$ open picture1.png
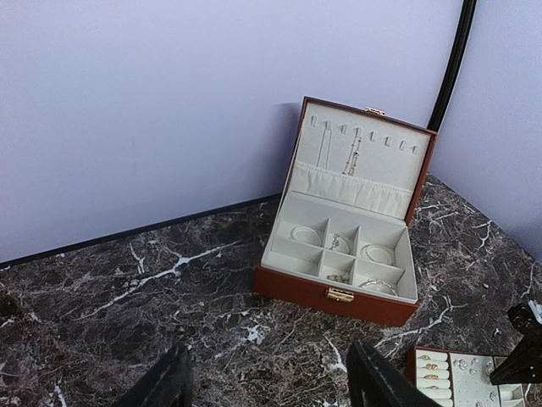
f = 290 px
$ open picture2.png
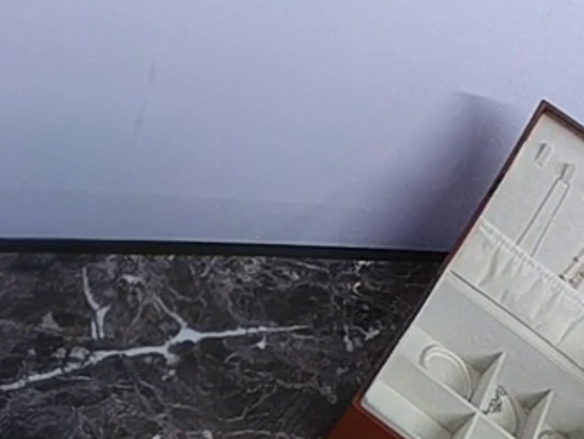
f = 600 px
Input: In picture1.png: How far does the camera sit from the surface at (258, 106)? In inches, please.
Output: 18.9 inches
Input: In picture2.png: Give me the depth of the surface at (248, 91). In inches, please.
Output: 17.7 inches
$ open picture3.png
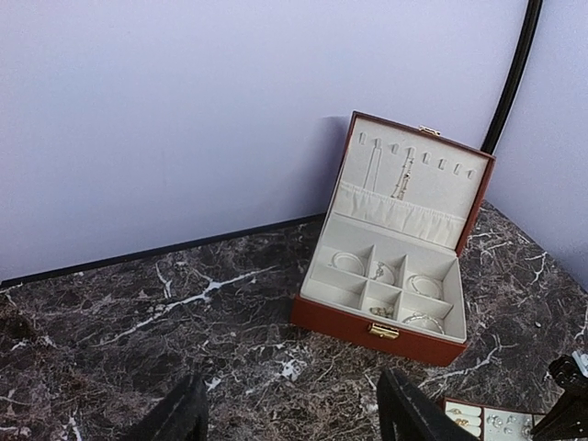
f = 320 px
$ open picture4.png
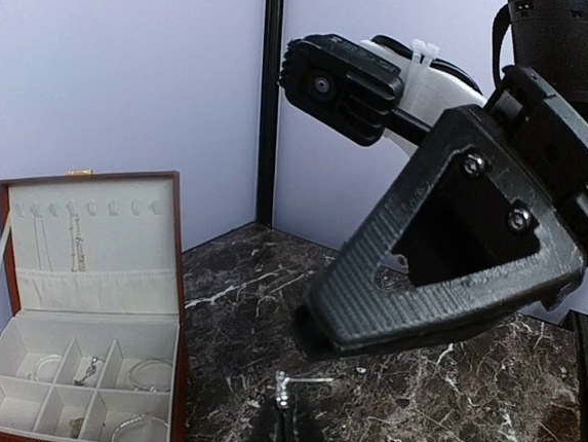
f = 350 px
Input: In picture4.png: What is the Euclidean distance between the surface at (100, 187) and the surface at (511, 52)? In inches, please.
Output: 25.4 inches
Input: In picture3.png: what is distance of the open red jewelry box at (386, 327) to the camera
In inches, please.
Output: 13.8 inches
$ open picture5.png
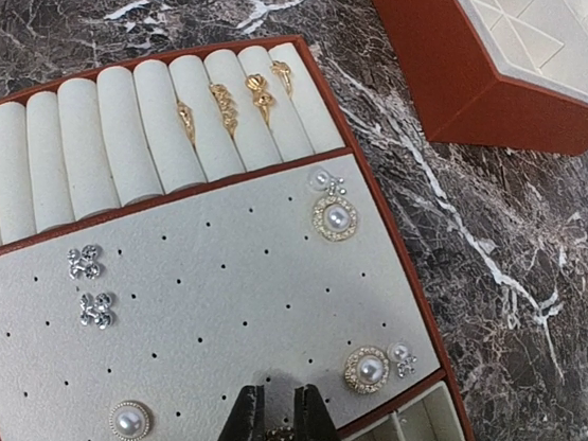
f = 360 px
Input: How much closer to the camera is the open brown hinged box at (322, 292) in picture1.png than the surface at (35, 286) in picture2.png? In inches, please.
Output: 2.2 inches
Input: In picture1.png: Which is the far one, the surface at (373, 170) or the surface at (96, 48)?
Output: the surface at (373, 170)
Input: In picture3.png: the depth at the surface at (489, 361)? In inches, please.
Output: 14.6 inches
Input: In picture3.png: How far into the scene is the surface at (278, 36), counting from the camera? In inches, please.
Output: 14.8 inches
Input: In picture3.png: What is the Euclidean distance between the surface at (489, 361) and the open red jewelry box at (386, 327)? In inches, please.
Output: 8.0 inches
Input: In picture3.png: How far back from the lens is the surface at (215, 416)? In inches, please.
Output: 11.5 inches
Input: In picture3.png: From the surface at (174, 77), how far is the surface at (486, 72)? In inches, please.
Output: 27.3 inches
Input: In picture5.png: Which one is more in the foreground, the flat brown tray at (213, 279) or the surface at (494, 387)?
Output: the flat brown tray at (213, 279)
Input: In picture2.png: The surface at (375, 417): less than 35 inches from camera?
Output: yep
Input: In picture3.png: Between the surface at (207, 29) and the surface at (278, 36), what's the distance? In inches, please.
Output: 3.9 inches
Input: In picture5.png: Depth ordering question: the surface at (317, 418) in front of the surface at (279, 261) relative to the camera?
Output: yep
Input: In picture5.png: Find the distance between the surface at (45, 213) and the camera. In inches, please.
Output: 3.8 inches
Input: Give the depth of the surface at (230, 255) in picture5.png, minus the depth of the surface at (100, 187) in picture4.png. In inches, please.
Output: -9.5 inches
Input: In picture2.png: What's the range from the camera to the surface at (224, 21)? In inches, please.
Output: 15.9 inches
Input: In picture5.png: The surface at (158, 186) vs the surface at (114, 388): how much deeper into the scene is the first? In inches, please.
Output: 1.0 inches
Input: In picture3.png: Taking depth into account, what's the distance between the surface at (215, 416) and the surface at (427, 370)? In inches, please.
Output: 10.8 inches
